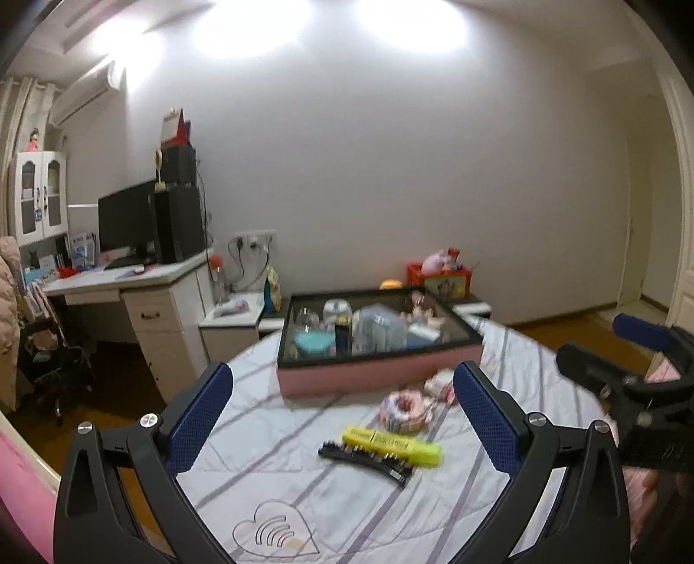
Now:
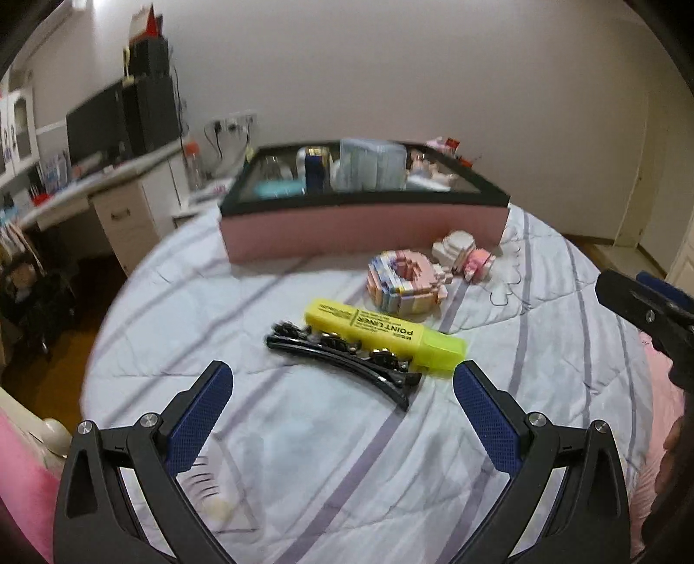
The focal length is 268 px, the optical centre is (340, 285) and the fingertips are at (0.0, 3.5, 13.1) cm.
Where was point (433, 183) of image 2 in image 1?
[427, 330]
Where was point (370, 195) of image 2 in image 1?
[381, 355]
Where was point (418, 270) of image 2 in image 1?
[412, 406]
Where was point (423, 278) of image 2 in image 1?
[415, 410]
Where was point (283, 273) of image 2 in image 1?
[323, 407]
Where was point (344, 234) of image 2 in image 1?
[363, 380]
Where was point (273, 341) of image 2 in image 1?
[324, 453]
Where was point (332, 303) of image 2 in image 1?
[359, 428]
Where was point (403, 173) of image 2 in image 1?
[405, 329]
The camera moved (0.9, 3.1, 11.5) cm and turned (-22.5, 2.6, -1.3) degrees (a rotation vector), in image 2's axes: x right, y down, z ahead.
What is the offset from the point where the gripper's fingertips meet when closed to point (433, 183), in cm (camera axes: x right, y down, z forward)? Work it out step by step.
Same point in image 1: (427, 330)
Lens distortion: too large to triangulate
Estimated depth: about 27.1 cm
Right of the camera: about 10.3 cm
Down from the camera: about -11.4 cm
From the fingertips = (right, down, depth) - fingertips = (10.3, -11.4, 27.1) - (0.0, 3.5, 13.1) = (10.3, -14.9, 14.0) cm
Between the fingers? no
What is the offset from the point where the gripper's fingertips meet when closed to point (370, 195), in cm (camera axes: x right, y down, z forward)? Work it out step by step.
Same point in image 1: (381, 355)
Lens distortion: too large to triangulate
Estimated depth: about 20.8 cm
Right of the camera: about 2.4 cm
Down from the camera: about -7.3 cm
From the fingertips = (right, down, depth) - fingertips = (2.4, -7.3, 20.8) - (0.0, 3.5, 13.1) = (2.4, -10.8, 7.7) cm
Between the fingers? no
